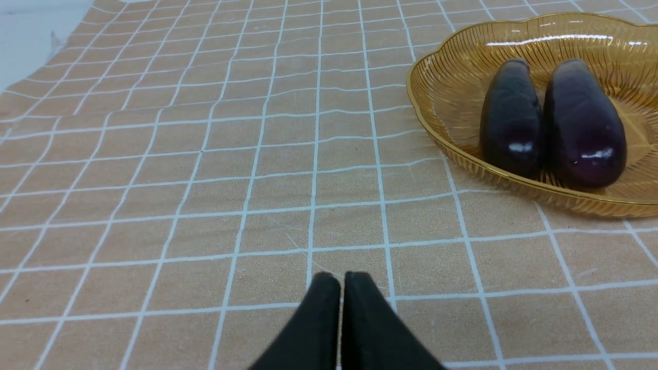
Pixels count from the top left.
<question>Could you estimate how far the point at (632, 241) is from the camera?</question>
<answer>10.6 inches.</answer>
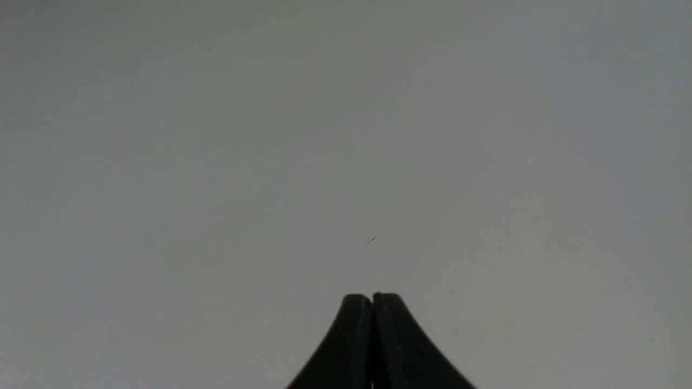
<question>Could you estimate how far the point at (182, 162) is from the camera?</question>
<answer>13.0 inches.</answer>
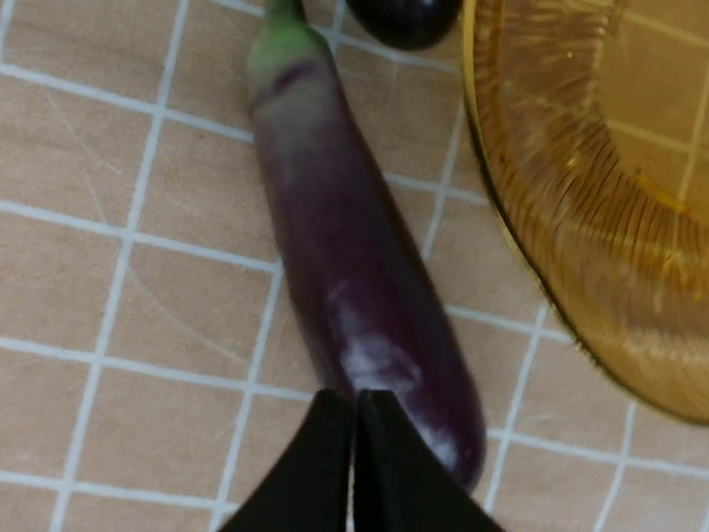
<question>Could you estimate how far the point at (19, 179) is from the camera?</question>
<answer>7.7 inches.</answer>
